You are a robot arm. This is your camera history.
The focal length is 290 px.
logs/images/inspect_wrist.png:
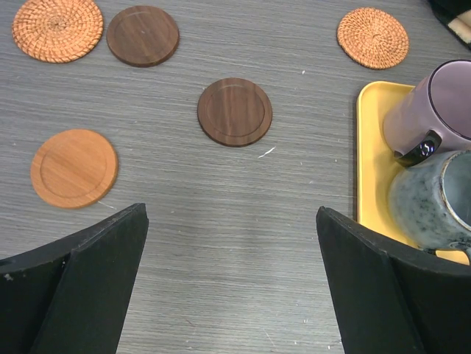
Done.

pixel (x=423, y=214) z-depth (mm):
265
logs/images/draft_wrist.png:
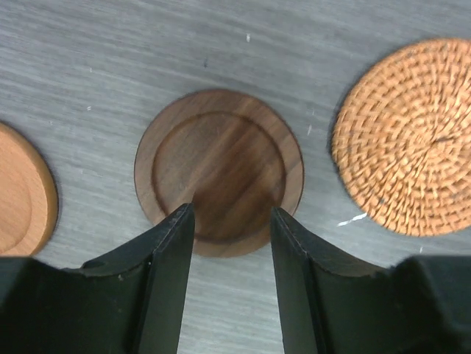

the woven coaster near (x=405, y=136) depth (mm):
145
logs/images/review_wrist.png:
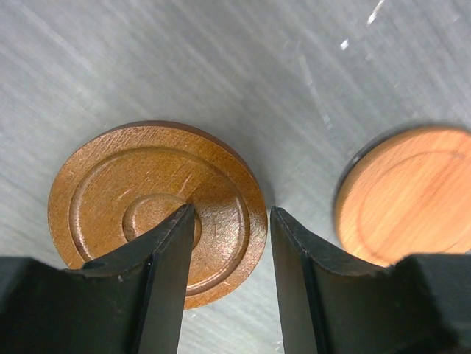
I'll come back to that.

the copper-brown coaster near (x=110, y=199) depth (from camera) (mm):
141
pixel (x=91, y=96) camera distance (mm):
130
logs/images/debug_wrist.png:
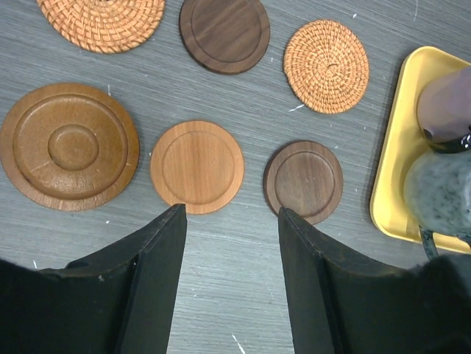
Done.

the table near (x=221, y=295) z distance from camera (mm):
291
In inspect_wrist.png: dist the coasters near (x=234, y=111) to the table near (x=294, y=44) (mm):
134
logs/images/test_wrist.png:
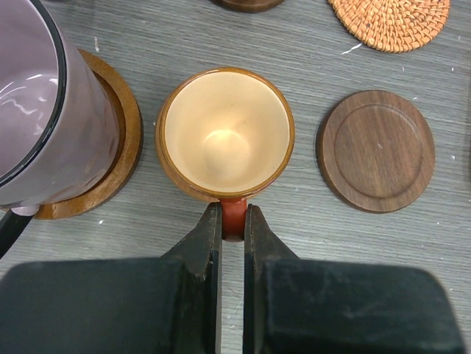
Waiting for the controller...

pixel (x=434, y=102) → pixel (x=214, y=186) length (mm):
197
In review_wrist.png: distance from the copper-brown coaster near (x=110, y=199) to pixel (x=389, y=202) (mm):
144
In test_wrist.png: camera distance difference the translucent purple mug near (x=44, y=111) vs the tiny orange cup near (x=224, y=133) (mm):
32
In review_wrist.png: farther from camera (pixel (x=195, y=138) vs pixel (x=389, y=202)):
pixel (x=389, y=202)
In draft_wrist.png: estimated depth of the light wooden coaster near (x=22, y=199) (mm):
158
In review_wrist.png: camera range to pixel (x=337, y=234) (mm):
162
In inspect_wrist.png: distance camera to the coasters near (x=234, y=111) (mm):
343
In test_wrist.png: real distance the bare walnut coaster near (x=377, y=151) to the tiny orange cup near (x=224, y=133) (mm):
125
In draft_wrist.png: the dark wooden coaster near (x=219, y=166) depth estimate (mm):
151
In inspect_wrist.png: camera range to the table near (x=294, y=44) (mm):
383
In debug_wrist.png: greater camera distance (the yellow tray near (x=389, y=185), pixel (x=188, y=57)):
yellow tray near (x=389, y=185)
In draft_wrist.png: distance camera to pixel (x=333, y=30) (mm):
141
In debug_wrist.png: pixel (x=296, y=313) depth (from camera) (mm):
102
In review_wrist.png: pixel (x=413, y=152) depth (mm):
141
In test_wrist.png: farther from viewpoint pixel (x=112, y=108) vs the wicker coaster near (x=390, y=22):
wicker coaster near (x=390, y=22)
